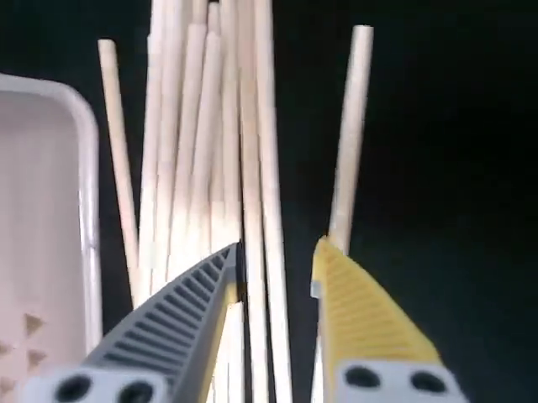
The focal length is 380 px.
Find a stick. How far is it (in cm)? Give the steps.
Position in the image: (107, 49)
Endpoints: (105, 40), (137, 299)
Apparent size = √((137 - 105)² + (299 - 40)²) = 261 px
Physical size ≈ 10.6 cm
Depth = focal length · physical size / apparent size = 380 · 10.6 / 261 = 15.4 cm
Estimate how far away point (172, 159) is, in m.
0.149
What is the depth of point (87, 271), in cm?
17.0
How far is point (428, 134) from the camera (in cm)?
12.3
